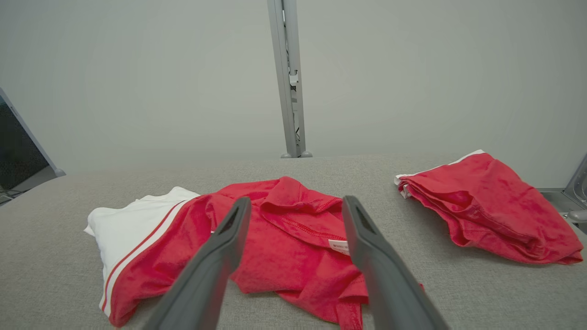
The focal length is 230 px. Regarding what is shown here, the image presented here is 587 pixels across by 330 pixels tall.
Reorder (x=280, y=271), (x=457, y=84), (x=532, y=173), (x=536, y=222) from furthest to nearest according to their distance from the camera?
(x=532, y=173), (x=457, y=84), (x=536, y=222), (x=280, y=271)

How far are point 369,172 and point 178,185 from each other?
1.170ft

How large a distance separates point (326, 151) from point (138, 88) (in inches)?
25.47

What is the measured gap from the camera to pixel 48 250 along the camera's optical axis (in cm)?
30.8

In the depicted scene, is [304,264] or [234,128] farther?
[234,128]

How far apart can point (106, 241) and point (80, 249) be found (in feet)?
0.377

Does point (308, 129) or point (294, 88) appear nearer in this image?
point (294, 88)

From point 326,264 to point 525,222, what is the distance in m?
0.235

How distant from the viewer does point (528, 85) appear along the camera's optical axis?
0.613 meters

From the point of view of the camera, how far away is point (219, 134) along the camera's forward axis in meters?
0.781

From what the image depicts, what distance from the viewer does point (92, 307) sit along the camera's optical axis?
235mm

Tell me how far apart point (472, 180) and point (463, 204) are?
2.54 inches

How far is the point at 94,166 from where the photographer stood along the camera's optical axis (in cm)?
88.9

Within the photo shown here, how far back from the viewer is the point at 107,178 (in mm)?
499

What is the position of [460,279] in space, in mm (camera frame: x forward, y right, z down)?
(225, 170, 99)

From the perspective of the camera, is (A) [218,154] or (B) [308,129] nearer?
(B) [308,129]

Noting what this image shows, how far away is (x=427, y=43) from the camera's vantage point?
592mm

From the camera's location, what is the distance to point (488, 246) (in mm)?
228

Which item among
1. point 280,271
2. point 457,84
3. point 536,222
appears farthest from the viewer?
point 457,84

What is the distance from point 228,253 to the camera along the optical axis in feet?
0.252

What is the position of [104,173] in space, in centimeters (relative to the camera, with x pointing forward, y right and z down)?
(53.1, -45.1, -2.3)

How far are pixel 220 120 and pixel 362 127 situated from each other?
46.6cm

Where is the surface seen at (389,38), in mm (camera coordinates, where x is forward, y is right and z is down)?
(595, 257, -385)
